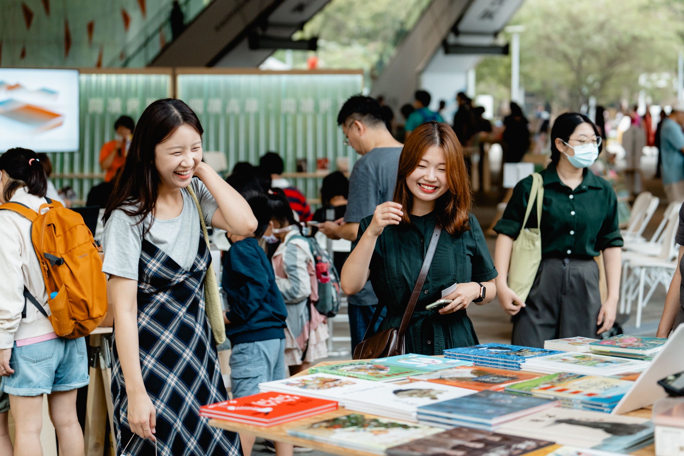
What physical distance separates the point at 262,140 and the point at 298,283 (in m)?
5.55

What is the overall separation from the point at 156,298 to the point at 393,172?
1.73m

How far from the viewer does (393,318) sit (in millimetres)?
2516

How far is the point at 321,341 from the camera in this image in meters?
4.18

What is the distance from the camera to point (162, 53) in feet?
40.5

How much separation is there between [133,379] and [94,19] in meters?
11.4

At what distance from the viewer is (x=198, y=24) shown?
12266 millimetres

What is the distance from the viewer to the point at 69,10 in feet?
39.2

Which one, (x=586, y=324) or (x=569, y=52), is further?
(x=569, y=52)

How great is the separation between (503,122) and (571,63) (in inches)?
1020

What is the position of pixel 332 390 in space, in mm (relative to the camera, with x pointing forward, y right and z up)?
(1730, -22, -376)

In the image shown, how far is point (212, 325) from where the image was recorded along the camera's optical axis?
2.35 metres

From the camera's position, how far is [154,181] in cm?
215

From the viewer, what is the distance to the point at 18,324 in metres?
2.87

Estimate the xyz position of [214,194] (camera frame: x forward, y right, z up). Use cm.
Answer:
(225, -38, 10)

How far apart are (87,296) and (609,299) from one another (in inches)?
89.5

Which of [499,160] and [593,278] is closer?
[593,278]

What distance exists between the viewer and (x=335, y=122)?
9344mm

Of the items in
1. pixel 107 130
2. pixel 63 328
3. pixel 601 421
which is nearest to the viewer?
pixel 601 421

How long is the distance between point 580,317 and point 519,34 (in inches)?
1548

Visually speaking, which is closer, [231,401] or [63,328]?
[231,401]

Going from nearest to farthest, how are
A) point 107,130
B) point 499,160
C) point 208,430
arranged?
1. point 208,430
2. point 107,130
3. point 499,160

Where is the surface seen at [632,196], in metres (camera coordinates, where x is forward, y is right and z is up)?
(16.48, 6.43, 0.70)
